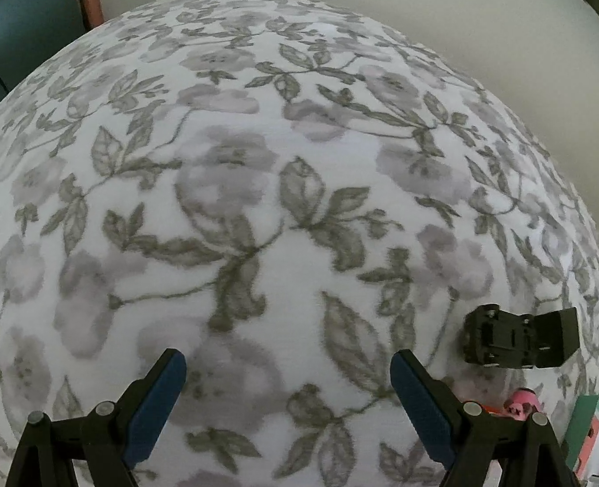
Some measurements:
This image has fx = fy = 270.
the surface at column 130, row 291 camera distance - 12.1 cm
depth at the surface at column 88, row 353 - 10.5 cm
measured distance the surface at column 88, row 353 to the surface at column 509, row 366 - 23.8 cm
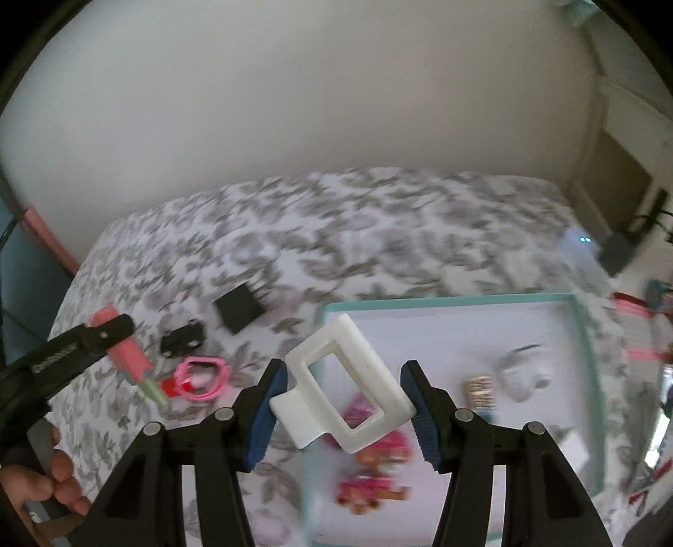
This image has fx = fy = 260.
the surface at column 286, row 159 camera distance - 45.7 cm
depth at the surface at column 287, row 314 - 29.0 cm
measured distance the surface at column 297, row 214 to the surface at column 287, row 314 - 17.4 cm
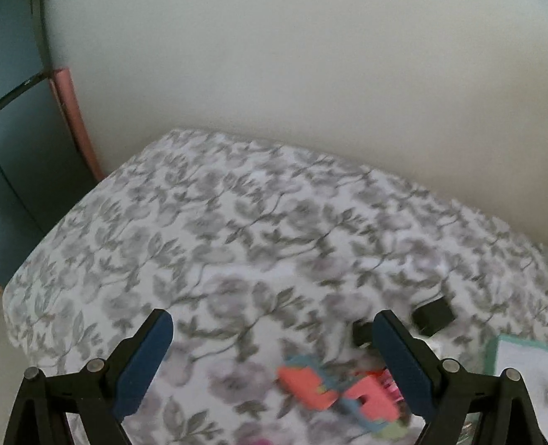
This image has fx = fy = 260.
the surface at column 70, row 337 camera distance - 27.3 cm
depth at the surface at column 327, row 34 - 40.4 cm
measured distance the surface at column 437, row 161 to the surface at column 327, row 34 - 34.4 cm
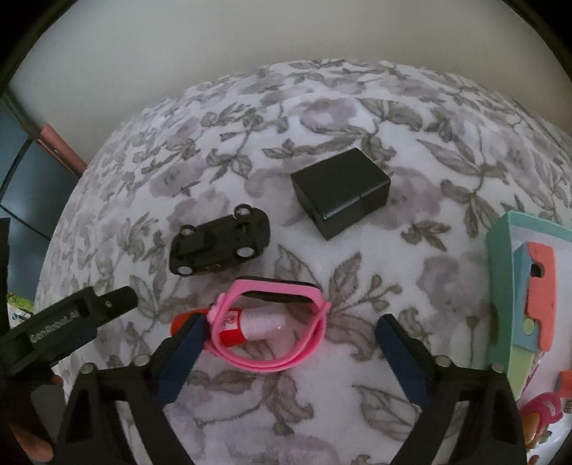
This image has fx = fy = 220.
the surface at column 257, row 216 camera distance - 13.6 cm
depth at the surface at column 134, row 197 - 21.5 cm
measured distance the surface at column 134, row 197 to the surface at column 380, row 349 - 29.1 cm
